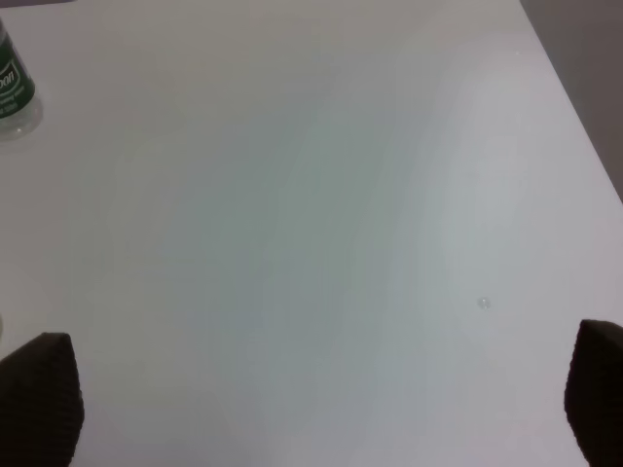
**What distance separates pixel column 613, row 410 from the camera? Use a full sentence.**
The distance from the camera to pixel column 613, row 410 is 0.107m.

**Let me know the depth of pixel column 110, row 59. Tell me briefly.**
Measured from the camera, pixel column 110, row 59 is 0.527m away.

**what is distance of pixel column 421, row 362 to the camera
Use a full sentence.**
From the viewpoint of this photo, pixel column 421, row 362 is 0.355m away.

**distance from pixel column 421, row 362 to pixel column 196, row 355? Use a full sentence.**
Pixel column 421, row 362 and pixel column 196, row 355 sit about 0.137m from each other.

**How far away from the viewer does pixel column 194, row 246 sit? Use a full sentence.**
The distance between the lens and pixel column 194, row 246 is 0.405m.

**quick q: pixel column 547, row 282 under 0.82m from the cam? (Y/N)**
Y

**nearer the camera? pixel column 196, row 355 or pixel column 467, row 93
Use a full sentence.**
Looking at pixel column 196, row 355 and pixel column 467, row 93, what sits nearer the lens is pixel column 196, row 355.

